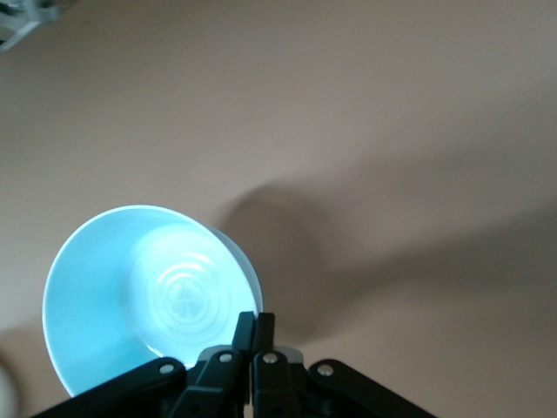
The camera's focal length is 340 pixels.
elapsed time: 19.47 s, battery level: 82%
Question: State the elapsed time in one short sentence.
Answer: The elapsed time is 19.47 s.

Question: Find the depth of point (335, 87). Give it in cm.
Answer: 22.9 centimetres

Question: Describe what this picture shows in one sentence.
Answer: A black gripper with visible screws is at the rim of a light blue, round, open container, with soft shadows falling across a plain beige surface behind it.

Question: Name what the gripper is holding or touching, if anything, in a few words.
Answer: A light blue cup

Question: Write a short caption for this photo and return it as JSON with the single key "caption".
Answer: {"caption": "A light blue cup at a black gripper against a plain beige surface"}

